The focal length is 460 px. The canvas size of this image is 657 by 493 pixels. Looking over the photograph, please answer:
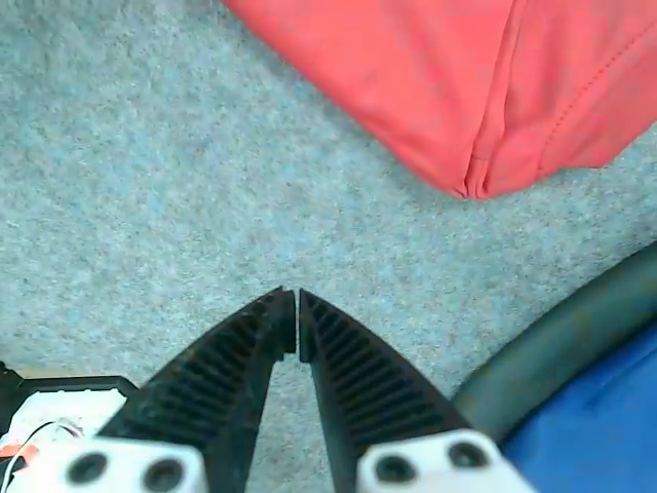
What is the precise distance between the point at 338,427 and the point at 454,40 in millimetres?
140

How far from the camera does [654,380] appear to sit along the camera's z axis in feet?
0.709

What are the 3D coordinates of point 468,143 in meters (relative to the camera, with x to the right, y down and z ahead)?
(0.054, -0.036, 0.174)

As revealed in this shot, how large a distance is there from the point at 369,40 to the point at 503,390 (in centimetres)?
18.5

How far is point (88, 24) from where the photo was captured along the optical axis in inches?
7.31

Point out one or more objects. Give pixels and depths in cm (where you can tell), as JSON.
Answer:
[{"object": "blue fabric", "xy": [601, 437], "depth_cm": 22.7}, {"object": "red shirt", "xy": [473, 93], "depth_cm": 17.0}, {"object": "black cable", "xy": [554, 340]}]

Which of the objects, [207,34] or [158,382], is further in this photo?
[207,34]

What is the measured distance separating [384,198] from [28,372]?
0.217 meters

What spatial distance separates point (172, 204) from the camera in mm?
217

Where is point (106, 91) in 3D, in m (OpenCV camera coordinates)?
(-0.091, -0.062, 0.197)

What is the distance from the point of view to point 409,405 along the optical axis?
0.090 meters

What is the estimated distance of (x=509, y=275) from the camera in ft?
0.756

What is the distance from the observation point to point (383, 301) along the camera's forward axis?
0.777 feet

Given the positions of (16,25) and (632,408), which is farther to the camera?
(632,408)

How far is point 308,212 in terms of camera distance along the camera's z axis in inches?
8.56

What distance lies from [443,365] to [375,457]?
0.624 ft

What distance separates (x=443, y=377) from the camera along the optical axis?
0.257 meters

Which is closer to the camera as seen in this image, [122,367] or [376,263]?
[376,263]
